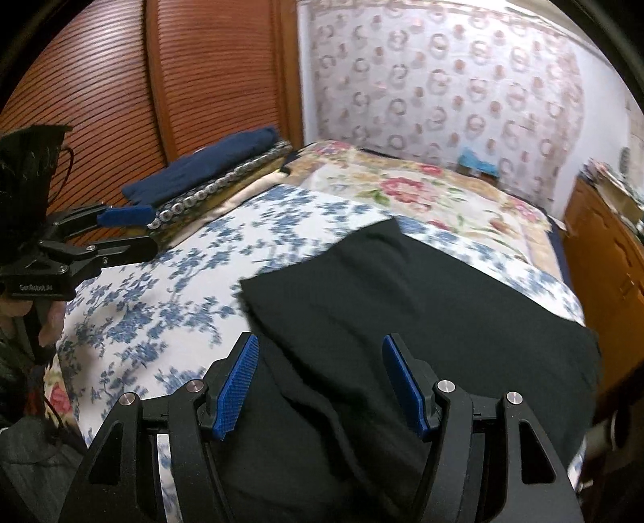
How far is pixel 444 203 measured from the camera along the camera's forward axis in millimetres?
885

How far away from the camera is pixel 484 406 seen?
6.3cm

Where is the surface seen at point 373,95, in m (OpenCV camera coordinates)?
(0.418, -1.414, 1.552)

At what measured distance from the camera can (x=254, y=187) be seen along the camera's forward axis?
0.365 metres

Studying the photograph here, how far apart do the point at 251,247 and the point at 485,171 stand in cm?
177.8

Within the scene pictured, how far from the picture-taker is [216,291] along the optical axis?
0.748 ft

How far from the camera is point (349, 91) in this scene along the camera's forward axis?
63.76 inches

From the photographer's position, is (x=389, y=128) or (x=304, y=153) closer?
(x=304, y=153)

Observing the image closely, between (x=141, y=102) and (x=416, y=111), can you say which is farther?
(x=416, y=111)

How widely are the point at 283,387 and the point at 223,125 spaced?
1086 millimetres

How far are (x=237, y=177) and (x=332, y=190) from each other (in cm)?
63.0

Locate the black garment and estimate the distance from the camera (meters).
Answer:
(403,305), 0.199 meters

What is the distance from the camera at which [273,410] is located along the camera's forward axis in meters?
0.141

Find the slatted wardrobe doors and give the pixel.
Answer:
(120, 100)

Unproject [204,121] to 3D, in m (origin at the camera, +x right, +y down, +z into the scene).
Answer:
(-0.464, -0.617, 0.784)

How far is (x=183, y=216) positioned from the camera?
28.7 centimetres

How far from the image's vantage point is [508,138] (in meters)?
1.204

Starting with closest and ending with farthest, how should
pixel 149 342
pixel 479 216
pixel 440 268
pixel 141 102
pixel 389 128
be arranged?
1. pixel 149 342
2. pixel 440 268
3. pixel 141 102
4. pixel 479 216
5. pixel 389 128

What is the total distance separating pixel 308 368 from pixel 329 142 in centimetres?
145.5
